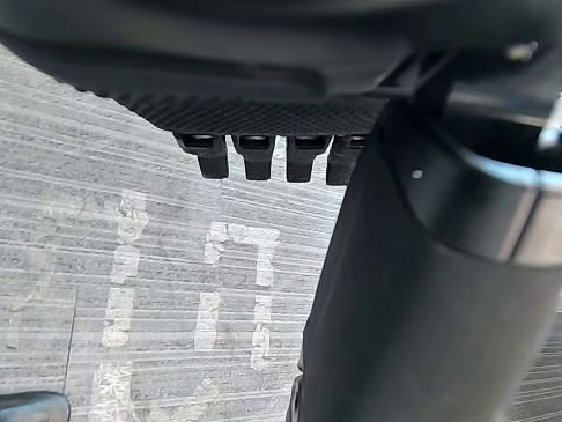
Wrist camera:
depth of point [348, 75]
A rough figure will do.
5 centimetres
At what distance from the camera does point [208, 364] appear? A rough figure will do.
62 centimetres
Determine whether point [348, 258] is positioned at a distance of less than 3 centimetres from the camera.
no
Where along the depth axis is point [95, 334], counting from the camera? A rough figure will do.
54 centimetres
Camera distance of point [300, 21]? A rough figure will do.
4 centimetres
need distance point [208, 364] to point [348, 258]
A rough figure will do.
64 centimetres
